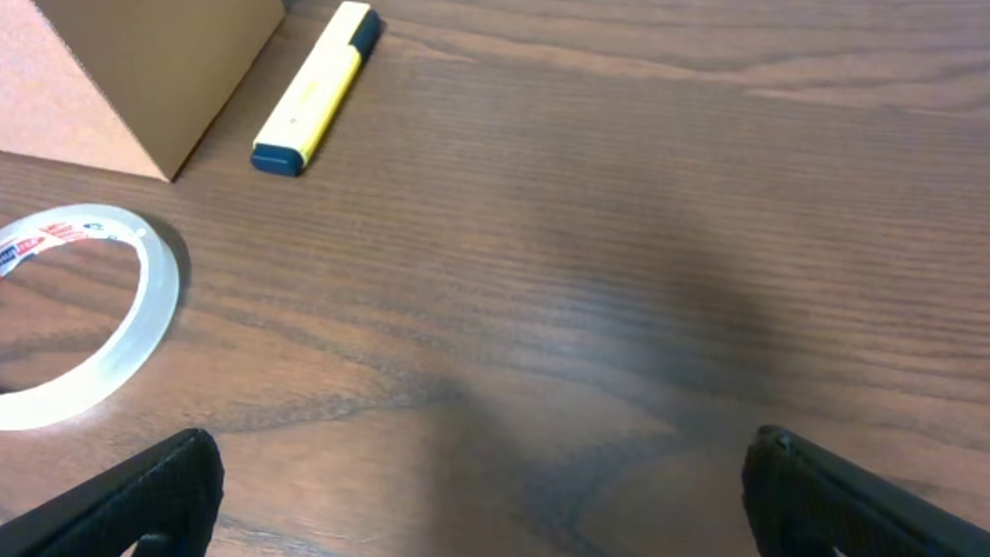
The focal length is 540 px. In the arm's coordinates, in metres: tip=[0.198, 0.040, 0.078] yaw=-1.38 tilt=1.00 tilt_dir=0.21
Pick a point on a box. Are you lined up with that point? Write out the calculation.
Box: at (102, 59)
Spot straight below the gripper: (487, 536)
Error right in the image ≈ -0.143 m
Error up in the image ≈ 0.154 m
Image right, in the arm's axes = (cos(yaw), sin(yaw)) = (cos(-1.38), sin(-1.38)) = (0.190, -0.982)
Image up, in the arm's axes = (-sin(yaw), cos(yaw)) = (0.982, 0.190)
Move = error right × image right + error up × image up = -0.143 × (0.190, -0.982) + 0.154 × (0.982, 0.190) = (0.124, 0.170) m
New position = tip + move = (0.198, 0.040) + (0.124, 0.170) = (0.322, 0.210) m
Length of the move = √(0.124² + 0.170²) = 0.210 m
Lined up (within 0.02 m)? 0.210 ≥ 0.02, so no
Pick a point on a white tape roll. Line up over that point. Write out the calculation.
White tape roll: at (50, 402)
Spot straight below the gripper: (487, 536)
Error right in the image ≈ -0.154 m
Error up in the image ≈ 0.041 m
Image right, in the arm's axes = (cos(yaw), sin(yaw)) = (cos(-1.38), sin(-1.38)) = (0.190, -0.982)
Image up, in the arm's axes = (-sin(yaw), cos(yaw)) = (0.982, 0.190)
Move = error right × image right + error up × image up = -0.154 × (0.190, -0.982) + 0.041 × (0.982, 0.190) = (0.011, 0.159) m
New position = tip + move = (0.198, 0.040) + (0.011, 0.159) = (0.209, 0.199) m
Length of the move = √(0.011² + 0.159²) = 0.159 m
Lined up already (within 0.02 m)? 0.159 ≥ 0.02, so no
